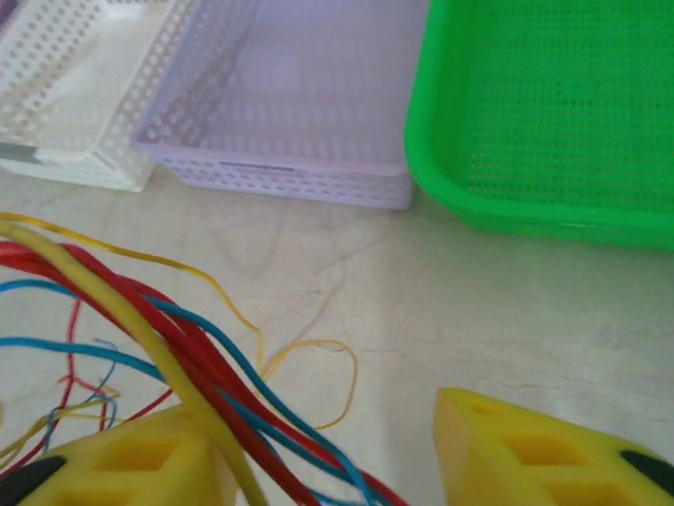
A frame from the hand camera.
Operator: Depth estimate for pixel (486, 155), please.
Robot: 36.8 cm
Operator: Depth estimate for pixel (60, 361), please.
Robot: 38.4 cm
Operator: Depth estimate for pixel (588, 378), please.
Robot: 28.9 cm
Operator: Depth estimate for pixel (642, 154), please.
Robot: 33.7 cm
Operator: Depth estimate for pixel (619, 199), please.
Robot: 32.7 cm
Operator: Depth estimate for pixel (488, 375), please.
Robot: 30.4 cm
